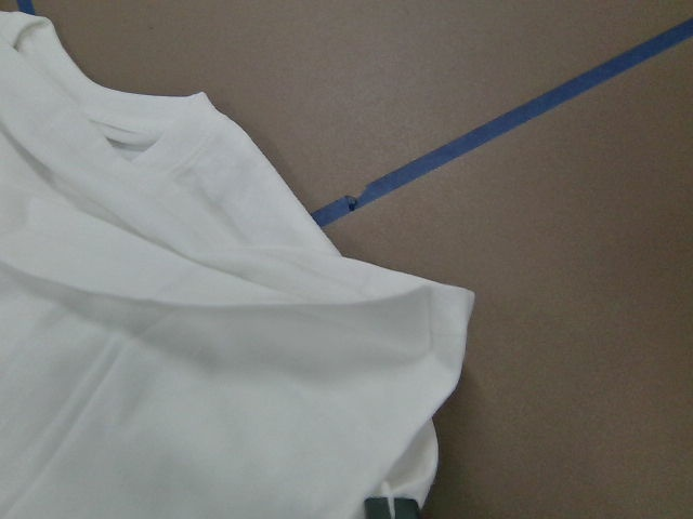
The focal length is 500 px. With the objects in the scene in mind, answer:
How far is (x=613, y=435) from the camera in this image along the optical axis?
0.20m

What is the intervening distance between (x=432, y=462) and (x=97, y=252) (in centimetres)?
18.0

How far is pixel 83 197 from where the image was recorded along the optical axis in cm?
26.6

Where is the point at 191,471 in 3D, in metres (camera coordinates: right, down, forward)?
(-0.065, 0.089, 0.208)

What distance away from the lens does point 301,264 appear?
0.23 meters

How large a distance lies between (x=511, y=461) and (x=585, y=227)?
0.11 m

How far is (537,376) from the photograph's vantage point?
21.2cm

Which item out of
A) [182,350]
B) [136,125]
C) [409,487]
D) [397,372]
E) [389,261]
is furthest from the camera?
[136,125]

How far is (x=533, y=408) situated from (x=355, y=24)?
23.7 centimetres

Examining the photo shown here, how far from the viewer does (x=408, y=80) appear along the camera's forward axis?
282 millimetres

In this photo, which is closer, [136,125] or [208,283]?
[208,283]

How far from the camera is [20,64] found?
32.0 centimetres

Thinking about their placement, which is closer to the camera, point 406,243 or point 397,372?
point 397,372

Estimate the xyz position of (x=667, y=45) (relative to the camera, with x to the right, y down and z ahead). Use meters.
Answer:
(0.172, -0.114, 0.268)

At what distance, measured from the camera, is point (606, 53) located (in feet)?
0.89

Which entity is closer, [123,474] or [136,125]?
[123,474]

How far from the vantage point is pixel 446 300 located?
0.21 metres

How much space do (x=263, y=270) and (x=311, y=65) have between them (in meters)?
0.14

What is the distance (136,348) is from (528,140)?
215mm

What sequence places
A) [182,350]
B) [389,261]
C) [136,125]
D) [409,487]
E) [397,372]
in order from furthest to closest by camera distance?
1. [136,125]
2. [389,261]
3. [182,350]
4. [397,372]
5. [409,487]

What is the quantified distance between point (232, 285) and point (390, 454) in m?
0.10

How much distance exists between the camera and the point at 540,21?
28.6 cm

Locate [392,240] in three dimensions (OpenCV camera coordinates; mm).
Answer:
(22, -9, 246)
